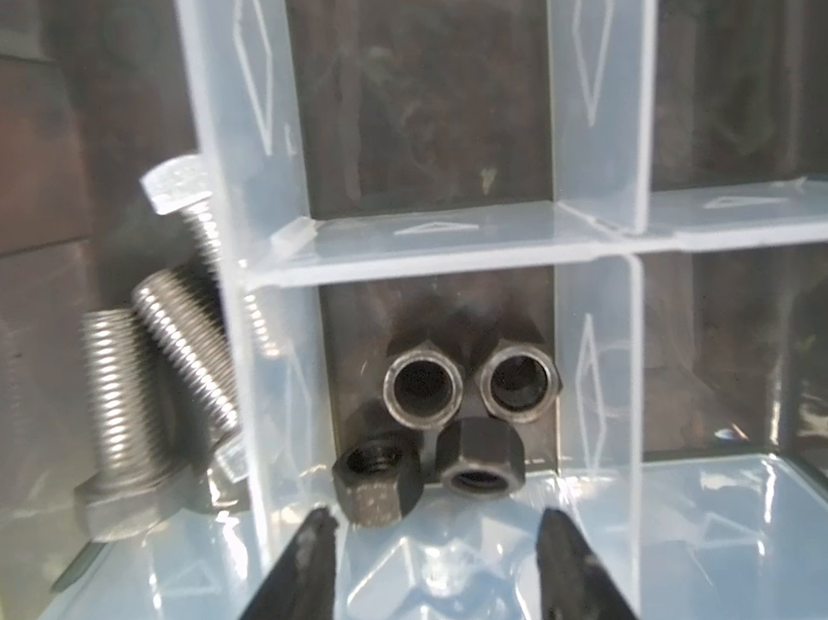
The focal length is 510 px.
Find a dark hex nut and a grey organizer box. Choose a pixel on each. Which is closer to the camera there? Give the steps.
Dark hex nut: at (481, 447), depth ≈ 12.7 cm
Grey organizer box: at (778, 582), depth ≈ 10.5 cm
Compare the depths: 10.5 < 12.7
Closer to the camera: grey organizer box
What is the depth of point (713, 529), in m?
0.121
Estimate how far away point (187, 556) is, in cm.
12.6
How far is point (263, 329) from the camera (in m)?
0.087
